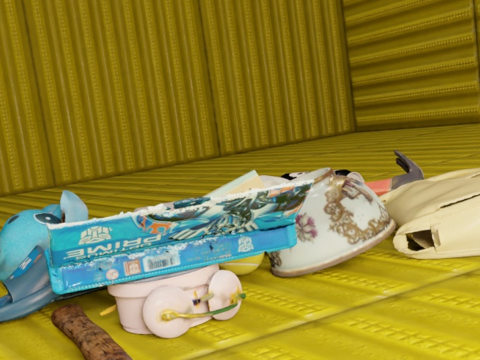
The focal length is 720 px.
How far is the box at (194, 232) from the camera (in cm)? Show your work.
Edges: (47, 262), (298, 211)
True size ≈ 24.4 cm
Size in pixels = √((298 - 47)² + (262 - 211)²) = 256 px
Depth = focal length · true size / size in pixels = 720 · 24.4 / 256 = 68.6 cm
